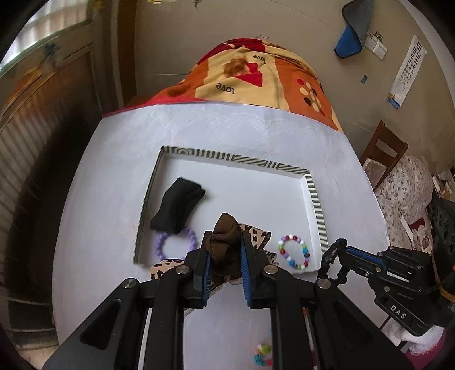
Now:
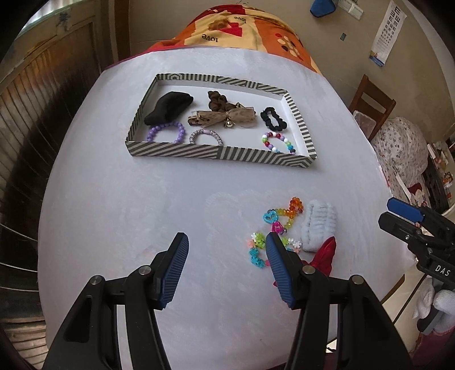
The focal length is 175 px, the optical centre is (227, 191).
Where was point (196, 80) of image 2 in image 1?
[209, 157]
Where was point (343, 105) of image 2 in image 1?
[359, 166]
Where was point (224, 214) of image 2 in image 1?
[235, 330]
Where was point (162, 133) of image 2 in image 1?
[171, 240]
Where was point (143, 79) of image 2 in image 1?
[146, 145]
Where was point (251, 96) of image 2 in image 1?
[269, 176]
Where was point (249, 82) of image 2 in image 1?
[269, 163]
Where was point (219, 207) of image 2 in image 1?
[231, 325]
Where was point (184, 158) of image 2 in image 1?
hidden
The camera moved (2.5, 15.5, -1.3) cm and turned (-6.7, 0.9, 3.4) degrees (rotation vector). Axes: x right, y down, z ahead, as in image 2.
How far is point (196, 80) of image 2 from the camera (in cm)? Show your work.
In image 1: (209, 157)
Lens distortion: too large to triangulate
Depth by eye: about 35.1 cm
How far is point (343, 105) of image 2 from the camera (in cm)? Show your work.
In image 1: (359, 166)
Lens distortion: too large to triangulate
Depth by eye: about 49.1 cm
